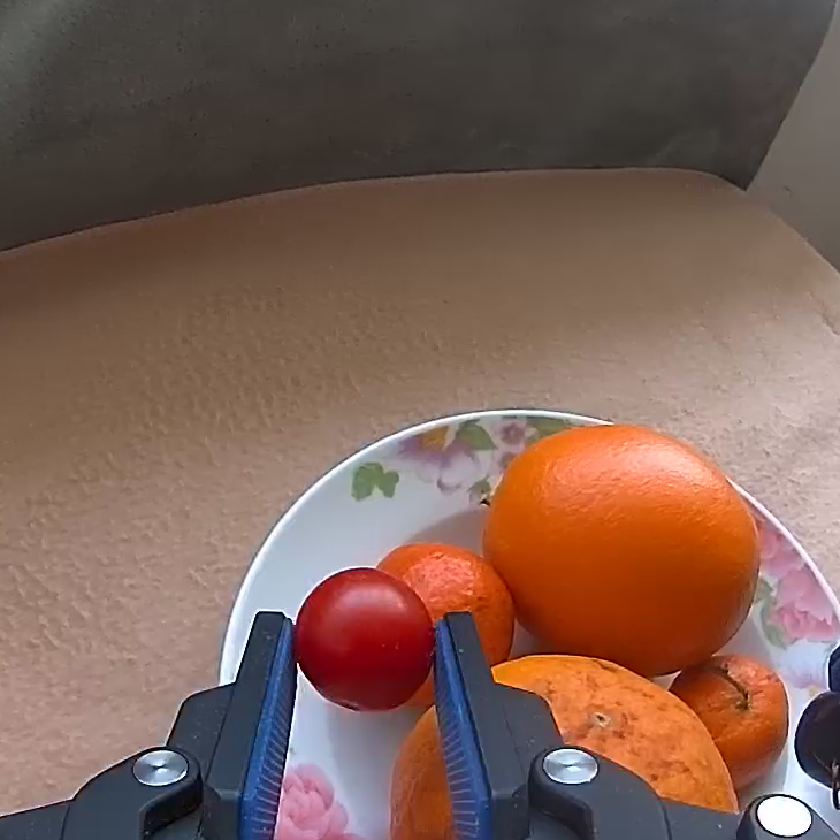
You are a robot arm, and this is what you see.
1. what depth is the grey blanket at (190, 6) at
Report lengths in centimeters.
21.0 cm
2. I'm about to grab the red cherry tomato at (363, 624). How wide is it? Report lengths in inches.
0.9 in
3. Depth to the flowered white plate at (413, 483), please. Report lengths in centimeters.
20.4 cm
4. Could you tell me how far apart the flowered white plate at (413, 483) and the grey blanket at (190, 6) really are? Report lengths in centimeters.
18.4 cm
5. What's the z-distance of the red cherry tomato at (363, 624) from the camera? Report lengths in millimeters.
114 mm
